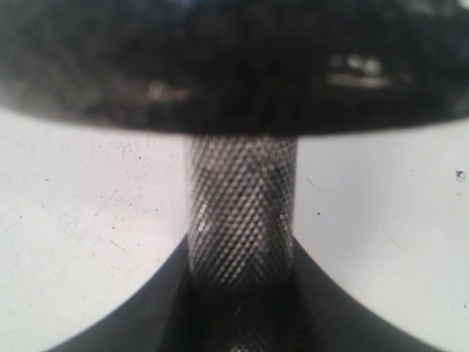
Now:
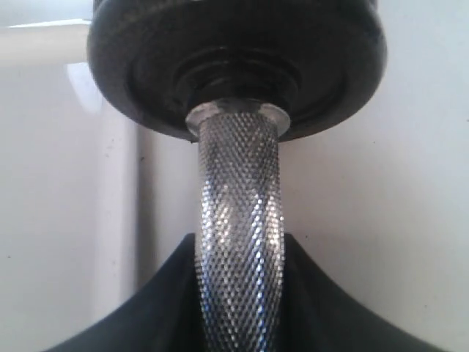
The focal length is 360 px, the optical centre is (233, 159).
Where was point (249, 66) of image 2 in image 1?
moved
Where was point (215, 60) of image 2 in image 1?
moved
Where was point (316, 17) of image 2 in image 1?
moved
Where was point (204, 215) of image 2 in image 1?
moved
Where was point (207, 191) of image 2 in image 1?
moved
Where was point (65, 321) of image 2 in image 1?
out of view
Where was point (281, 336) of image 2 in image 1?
on the gripper
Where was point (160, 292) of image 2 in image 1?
on the gripper
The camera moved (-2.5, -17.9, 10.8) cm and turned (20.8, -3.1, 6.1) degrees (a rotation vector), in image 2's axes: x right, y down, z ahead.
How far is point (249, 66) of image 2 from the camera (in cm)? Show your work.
Same point in image 1: it moved, so can't triangulate
Depth by eye ≈ 8.6 cm
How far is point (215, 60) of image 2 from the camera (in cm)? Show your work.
Same point in image 1: it moved, so can't triangulate
Depth by eye ≈ 8.4 cm
